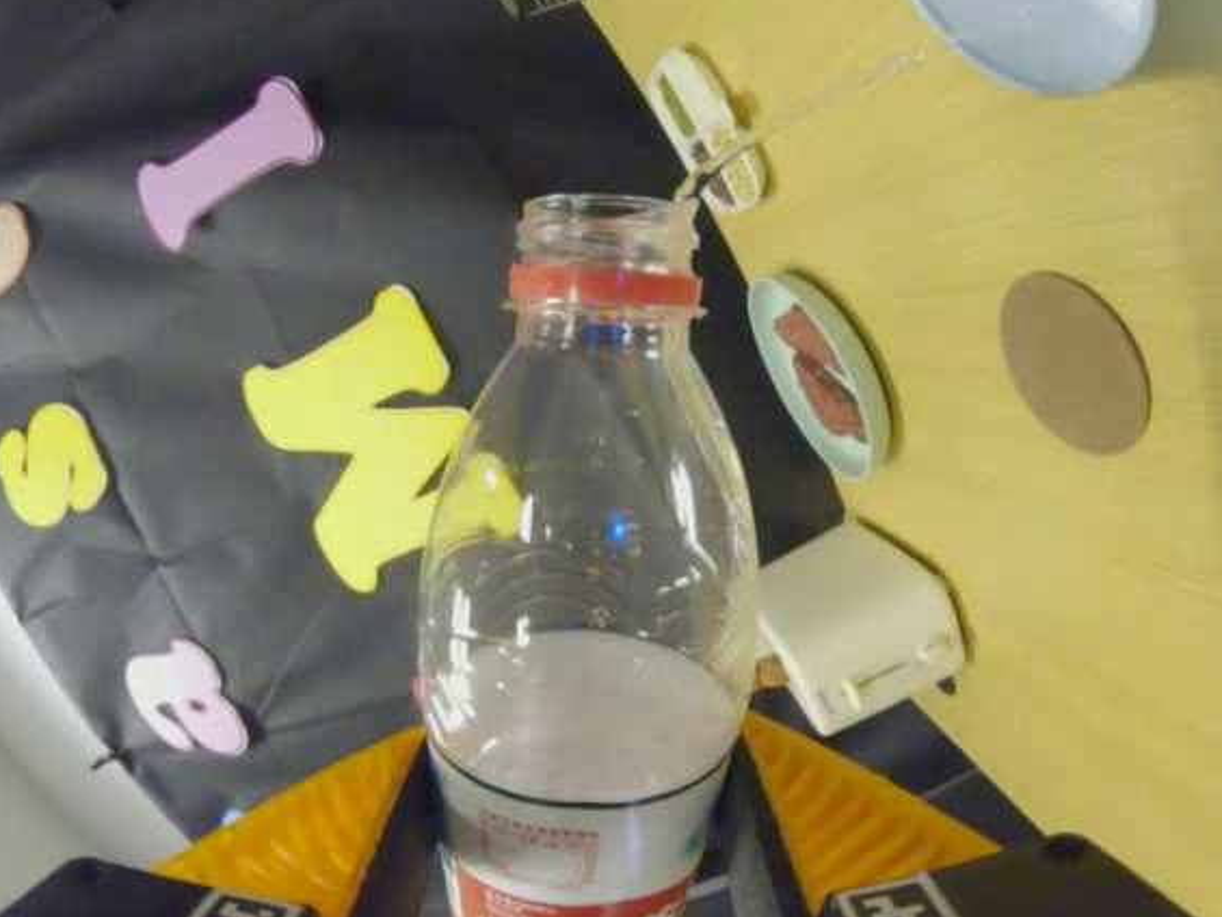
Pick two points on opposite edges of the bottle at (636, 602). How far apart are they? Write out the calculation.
Real size: about 5.6 cm
Opposite edges: (420, 602), (755, 602)
Size in pixels = 755 - 420 = 335 px
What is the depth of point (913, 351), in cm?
42.9
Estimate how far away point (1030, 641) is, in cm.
40.6
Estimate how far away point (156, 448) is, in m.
0.826
